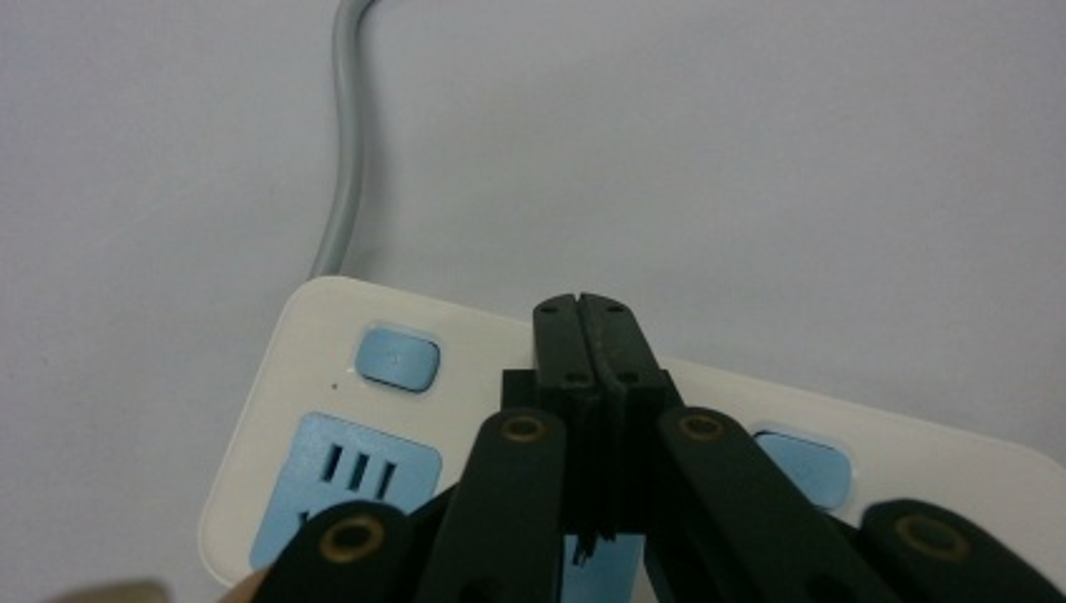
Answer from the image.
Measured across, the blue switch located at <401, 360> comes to 1.2 centimetres.
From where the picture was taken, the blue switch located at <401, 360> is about 11.8 centimetres away.
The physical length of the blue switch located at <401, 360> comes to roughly 1.8 centimetres.
